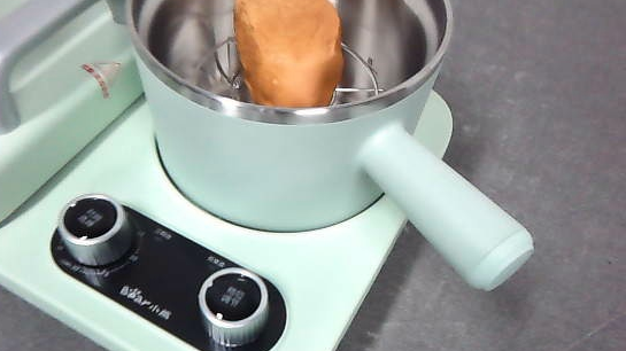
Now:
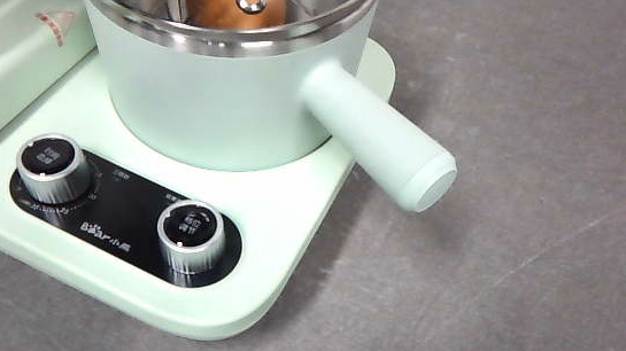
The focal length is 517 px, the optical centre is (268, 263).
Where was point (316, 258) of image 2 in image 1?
[362, 321]
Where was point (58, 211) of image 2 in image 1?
[98, 273]
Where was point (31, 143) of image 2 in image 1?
[74, 204]
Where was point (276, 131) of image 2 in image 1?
[326, 195]
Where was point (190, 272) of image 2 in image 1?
[231, 344]
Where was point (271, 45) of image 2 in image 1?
[330, 112]
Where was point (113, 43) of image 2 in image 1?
[162, 103]
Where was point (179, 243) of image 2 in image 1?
[221, 316]
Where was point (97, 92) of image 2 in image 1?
[142, 143]
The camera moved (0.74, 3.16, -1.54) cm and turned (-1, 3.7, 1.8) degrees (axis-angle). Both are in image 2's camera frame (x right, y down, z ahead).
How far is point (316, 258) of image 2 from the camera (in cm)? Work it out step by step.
Match in image 1: (362, 321)
Lens distortion: small
Corrected for the turn = (362, 321) rotated by (1, -3.7, -1.8) degrees = (329, 309)
Disparity in y = 309 - 258 = 51 px
Pixels from centre = 309 - 263 = 46 px
Depth = (focal length * move down - pixels from centre * move ahead) / disparity = (517 * 3.16 - 46 * (-1.54)) / 51 = (1633.72 - (-70.84)) / 51 = 1704.56 / 51 = 33.4 cm
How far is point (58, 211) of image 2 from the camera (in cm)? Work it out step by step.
Match in image 1: (98, 273)
Lens distortion: small
Corrected for the turn = (98, 273) rotated by (1, -3.7, -1.8) degrees = (60, 270)
Disparity in y = 270 - 211 = 59 px
Pixels from centre = 270 - 263 = 7 px
Depth = (focal length * move down - pixels from centre * move ahead) / disparity = (517 * 3.16 - 7 * (-1.54)) / 59 = (1633.72 - (-10.78)) / 59 = 1644.5 / 59 = 27.9 cm
